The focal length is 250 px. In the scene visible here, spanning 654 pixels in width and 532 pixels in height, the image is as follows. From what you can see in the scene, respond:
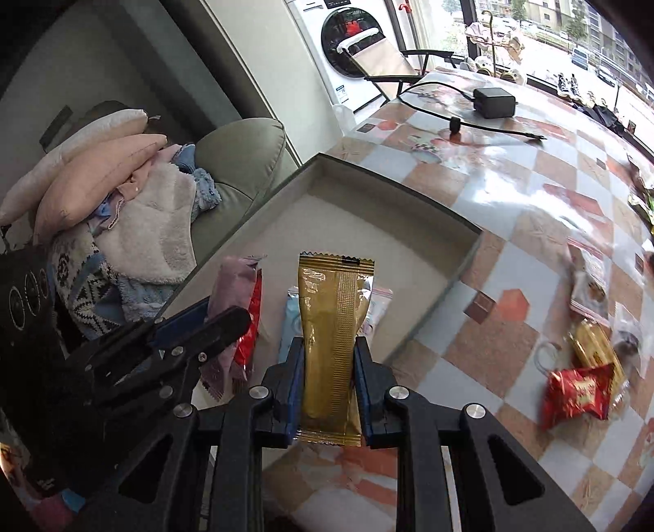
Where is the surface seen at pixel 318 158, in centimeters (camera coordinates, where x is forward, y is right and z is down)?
(27.4, -1.3, -14.4)

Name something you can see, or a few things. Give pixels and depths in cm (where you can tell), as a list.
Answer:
- red pack [581, 393]
- box [368, 229]: 24.5 cm
- gold pack [593, 344]
- gold snack bar [333, 340]: 11.8 cm
- blue packet [292, 315]: 20.9 cm

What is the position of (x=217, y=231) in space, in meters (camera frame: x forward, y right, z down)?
(0.542, -0.263, -0.114)

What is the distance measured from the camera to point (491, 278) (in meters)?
0.186

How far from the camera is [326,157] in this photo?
269mm

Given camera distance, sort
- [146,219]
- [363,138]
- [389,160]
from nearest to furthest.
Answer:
[389,160] → [363,138] → [146,219]

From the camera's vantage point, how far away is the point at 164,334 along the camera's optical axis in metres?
0.138

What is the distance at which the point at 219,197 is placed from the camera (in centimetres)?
52.7

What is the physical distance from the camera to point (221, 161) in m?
0.572

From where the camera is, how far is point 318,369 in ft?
0.375

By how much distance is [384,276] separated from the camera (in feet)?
0.716

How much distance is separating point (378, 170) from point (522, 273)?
0.661 feet

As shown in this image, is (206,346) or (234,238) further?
(234,238)

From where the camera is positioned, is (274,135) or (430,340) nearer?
(430,340)

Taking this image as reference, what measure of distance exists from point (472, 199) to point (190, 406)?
282 mm

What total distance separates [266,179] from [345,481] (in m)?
0.625

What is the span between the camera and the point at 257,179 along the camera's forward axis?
22.56 inches

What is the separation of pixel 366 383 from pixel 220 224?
0.556 meters
